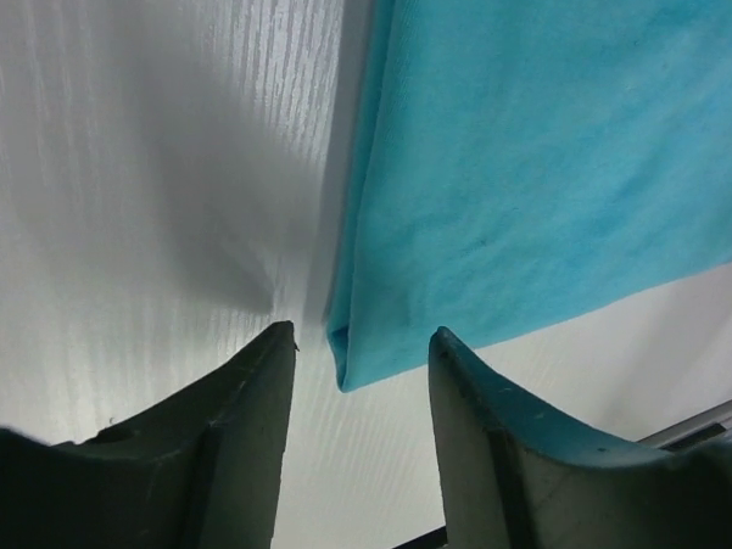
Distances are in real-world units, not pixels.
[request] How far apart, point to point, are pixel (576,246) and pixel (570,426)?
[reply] about 12.9 centimetres
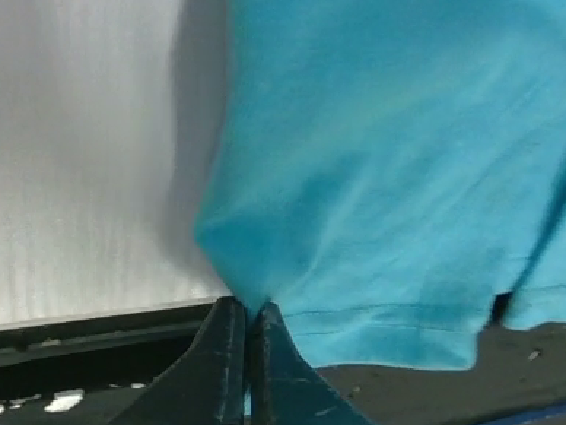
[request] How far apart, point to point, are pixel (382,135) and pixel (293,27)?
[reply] about 3.4 centimetres
